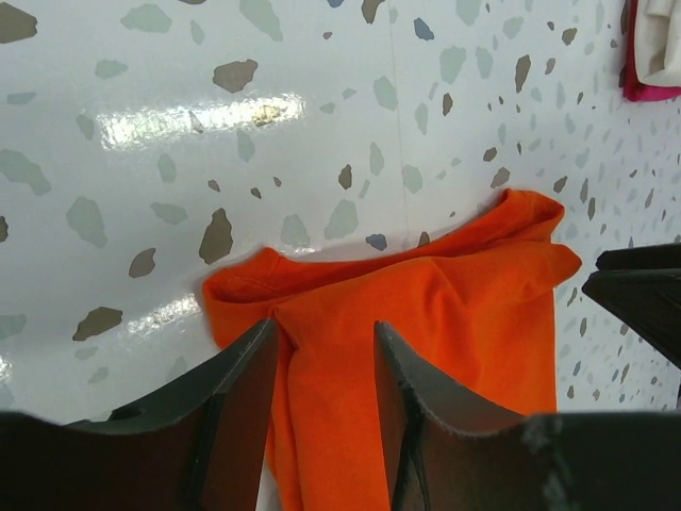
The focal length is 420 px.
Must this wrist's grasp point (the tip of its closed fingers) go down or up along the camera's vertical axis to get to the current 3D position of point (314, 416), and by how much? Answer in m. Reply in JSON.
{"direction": "down", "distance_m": 0.051}

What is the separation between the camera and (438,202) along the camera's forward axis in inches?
10.15

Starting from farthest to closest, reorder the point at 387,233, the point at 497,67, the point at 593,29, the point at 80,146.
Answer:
the point at 593,29, the point at 497,67, the point at 387,233, the point at 80,146

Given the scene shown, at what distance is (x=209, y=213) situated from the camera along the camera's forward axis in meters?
0.182

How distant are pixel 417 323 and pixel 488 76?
164 millimetres

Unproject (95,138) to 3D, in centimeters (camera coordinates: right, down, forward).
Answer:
(-9.4, -4.5, 15.3)

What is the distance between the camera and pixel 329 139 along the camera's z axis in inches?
8.14

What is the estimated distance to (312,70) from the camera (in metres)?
0.194

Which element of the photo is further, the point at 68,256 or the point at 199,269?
the point at 199,269

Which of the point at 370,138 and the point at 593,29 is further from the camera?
the point at 593,29

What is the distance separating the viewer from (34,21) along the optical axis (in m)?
0.137

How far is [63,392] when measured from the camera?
165mm

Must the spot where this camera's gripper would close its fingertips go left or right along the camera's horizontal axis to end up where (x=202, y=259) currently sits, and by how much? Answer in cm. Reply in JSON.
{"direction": "left", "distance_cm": 5.6}

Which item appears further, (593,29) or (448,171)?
(593,29)

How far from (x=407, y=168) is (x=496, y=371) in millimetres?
143

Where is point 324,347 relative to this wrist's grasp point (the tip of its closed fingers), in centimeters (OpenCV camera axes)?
(-0.2, 1.5, 3.6)

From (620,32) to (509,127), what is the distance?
154 mm

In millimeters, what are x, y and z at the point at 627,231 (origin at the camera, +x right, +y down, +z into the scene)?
(282, -28, 414)

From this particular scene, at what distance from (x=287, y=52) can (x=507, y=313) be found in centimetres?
19.9

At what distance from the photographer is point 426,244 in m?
0.259

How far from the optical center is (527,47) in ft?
0.894

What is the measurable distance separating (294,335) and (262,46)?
126mm

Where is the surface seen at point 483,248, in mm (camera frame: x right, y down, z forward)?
(90, -7, 275)

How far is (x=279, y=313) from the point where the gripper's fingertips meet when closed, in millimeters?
37

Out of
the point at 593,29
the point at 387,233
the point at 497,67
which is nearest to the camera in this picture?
the point at 387,233

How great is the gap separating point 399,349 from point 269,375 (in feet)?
0.138

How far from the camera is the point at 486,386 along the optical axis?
0.264m
